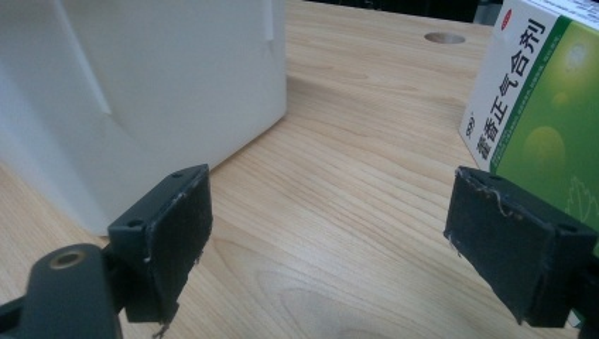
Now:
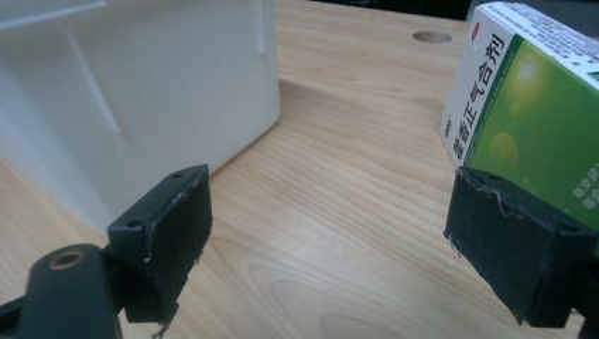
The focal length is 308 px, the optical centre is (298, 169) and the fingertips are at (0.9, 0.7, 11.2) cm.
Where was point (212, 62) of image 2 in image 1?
[217, 46]
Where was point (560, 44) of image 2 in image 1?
out of view
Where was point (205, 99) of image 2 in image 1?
[208, 86]
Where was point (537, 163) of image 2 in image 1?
[592, 158]
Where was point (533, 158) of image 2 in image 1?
[586, 154]
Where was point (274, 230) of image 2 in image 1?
[283, 232]
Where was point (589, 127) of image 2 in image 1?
out of view
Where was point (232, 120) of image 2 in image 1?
[236, 112]
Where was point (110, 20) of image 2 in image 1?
out of view
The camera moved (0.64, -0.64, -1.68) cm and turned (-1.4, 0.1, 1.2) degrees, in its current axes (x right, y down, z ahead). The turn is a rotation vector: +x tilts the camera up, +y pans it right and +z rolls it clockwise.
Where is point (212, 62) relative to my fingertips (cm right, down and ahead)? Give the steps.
Same point in image 1: (217, 46)
Lens distortion: small
Corrected for the turn = (217, 46) rotated by (1.4, -0.1, -1.2) degrees = (213, 39)
Parallax in y = 39 - 62 = -23 px
Pixels from centre = 39 - 169 = -130 px
Depth = (focal length × move down - pixels from centre × move ahead) / parallax = (308 × (-0.64) - (-130) × (-1.68)) / (-23) = (-197.12 - 218.4) / (-23) = -415.52 / (-23) = 18.1 cm
Right of the camera = (x - centre x) × depth / focal length = (212 - 298) × 18.1 / 308 = -5.1 cm
Down from the camera = (y - centre y) × depth / focal length = (62 - 169) × 18.1 / 308 = -6.3 cm
From the fingertips = (right, down, depth) - fingertips = (-5.1, -6.3, 18.1) - (0.9, 0.7, 11.2) = (-6.0, -7.0, 6.9) cm
Is that point where the fingertips would close? no
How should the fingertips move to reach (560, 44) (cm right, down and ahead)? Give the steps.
Same point in image 1: out of view, so can't triangulate
Estimated depth ≈ 12.8 cm
Right of the camera = (x - centre x) × depth / focal length = (560 - 298) × 12.8 / 308 = 10.9 cm
Down from the camera = (y - centre y) × depth / focal length = (44 - 169) × 12.8 / 308 = -5.2 cm
From the fingertips = (right, down, depth) - fingertips = (10.9, -5.2, 12.8) - (0.9, 0.7, 11.2) = (10.0, -5.9, 1.6) cm
Is that point where the fingertips would close? no
